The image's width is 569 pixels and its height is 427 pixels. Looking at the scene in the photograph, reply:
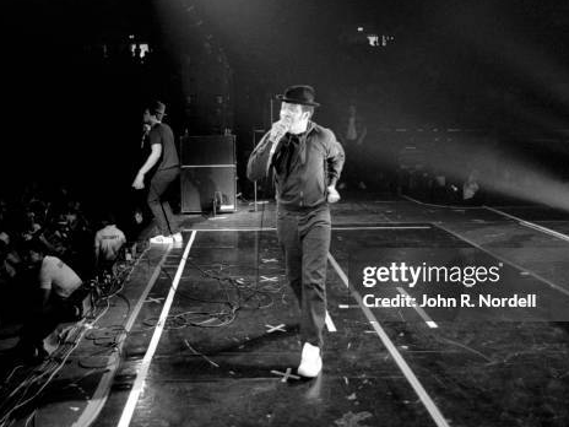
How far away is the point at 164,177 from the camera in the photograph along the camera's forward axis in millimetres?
7917

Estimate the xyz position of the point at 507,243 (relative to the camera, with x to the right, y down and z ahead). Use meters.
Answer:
(3.18, 0.43, 7.98)

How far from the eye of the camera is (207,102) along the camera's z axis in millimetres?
11629

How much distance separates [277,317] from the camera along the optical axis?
506 cm

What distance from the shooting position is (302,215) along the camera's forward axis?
3.80m

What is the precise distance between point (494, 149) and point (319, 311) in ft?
42.1

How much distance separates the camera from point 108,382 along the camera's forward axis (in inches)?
149

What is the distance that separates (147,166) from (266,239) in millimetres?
2073

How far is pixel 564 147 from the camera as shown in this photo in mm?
13860

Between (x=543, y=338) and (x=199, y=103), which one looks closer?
(x=543, y=338)

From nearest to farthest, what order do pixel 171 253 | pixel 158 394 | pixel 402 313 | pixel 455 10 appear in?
pixel 158 394, pixel 402 313, pixel 171 253, pixel 455 10

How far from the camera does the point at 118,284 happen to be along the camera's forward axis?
20.0 ft

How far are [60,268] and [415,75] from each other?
600 inches

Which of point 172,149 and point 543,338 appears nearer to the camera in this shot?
point 543,338

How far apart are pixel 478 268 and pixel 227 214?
17.2 ft

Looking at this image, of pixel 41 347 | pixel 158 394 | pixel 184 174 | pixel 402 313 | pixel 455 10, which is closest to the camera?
pixel 158 394

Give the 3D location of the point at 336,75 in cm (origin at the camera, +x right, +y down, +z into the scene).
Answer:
(172, -455, 1818)

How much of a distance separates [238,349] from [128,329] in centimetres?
105

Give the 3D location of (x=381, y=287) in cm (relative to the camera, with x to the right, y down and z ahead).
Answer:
(103, 79, 594)

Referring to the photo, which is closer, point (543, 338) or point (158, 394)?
point (158, 394)

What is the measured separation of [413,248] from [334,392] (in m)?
4.44

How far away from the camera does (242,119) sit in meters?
16.3

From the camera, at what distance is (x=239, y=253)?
752cm
